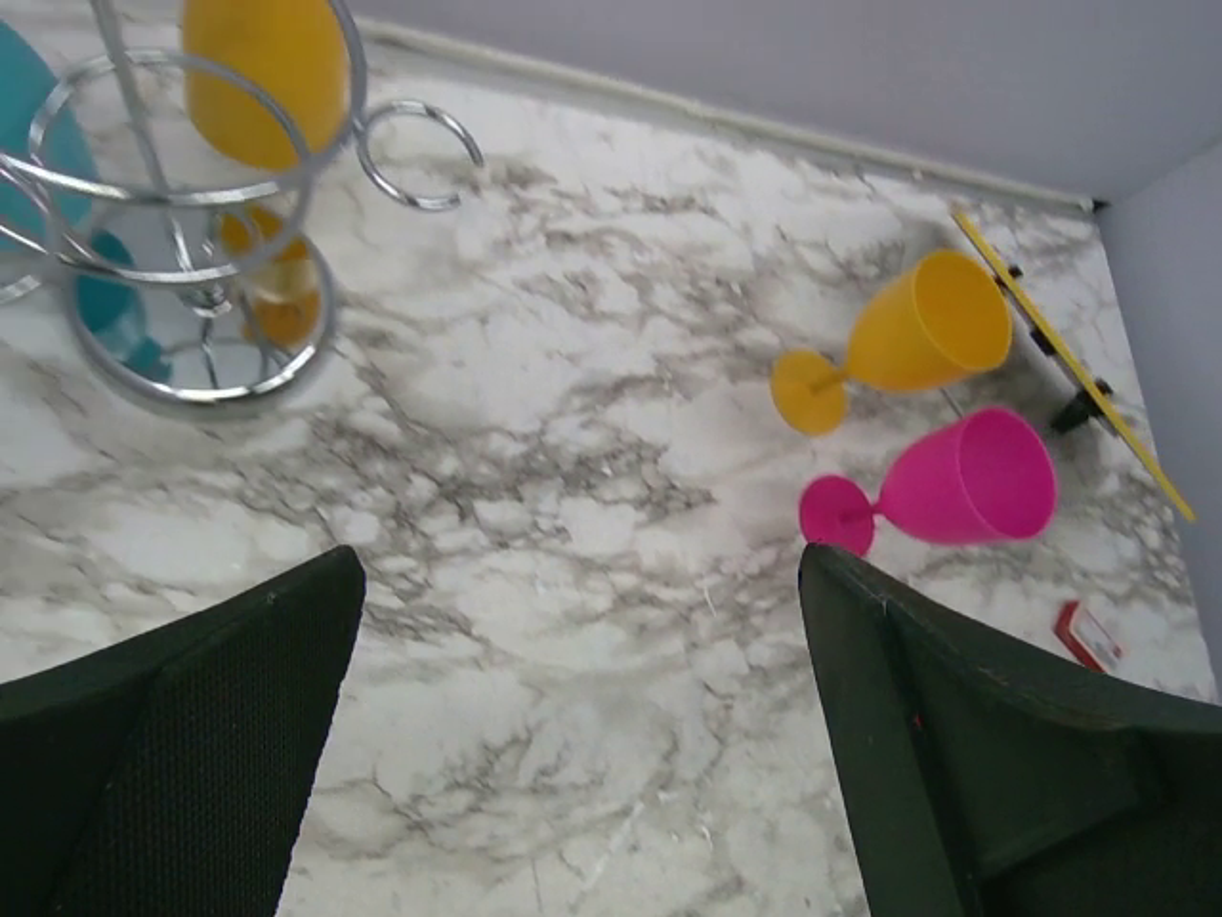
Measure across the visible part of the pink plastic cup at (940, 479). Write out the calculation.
Physical size ≈ 17.9 cm
Edges: (805, 492), (1052, 469)
Size in the image = √((1052 - 805)² + (492 - 469)²) = 248 px
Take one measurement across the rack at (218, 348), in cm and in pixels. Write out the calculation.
Physical size ≈ 18.8 cm
Edges: (71, 66), (335, 293)
Size in the image = √((335 - 71)² + (293 - 66)²) = 348 px
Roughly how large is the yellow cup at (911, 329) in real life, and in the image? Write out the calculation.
Physical size ≈ 10.5 cm
Edges: (849, 352), (1003, 296)
Size in the image = √((1003 - 849)² + (352 - 296)²) = 164 px
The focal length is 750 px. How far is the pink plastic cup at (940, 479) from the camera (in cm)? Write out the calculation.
Distance = focal length × physical size / size in the image = 750 × 17.9 / 248 = 54.1 cm
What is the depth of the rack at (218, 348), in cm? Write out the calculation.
Distance = focal length × physical size / size in the image = 750 × 18.8 / 348 = 40.5 cm
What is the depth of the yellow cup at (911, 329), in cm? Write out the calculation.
Distance = focal length × physical size / size in the image = 750 × 10.5 / 164 = 48.0 cm
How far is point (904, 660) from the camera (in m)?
0.099
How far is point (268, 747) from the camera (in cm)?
10.7
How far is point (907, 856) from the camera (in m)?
0.098
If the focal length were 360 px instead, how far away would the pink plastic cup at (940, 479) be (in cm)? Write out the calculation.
Distance = focal length × physical size / size in the image = 360 × 17.9 / 248 = 26.0 cm
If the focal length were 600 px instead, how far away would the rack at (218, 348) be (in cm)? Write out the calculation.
Distance = focal length × physical size / size in the image = 600 × 18.8 / 348 = 32.4 cm
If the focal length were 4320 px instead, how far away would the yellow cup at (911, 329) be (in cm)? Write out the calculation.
Distance = focal length × physical size / size in the image = 4320 × 10.5 / 164 = 276.6 cm
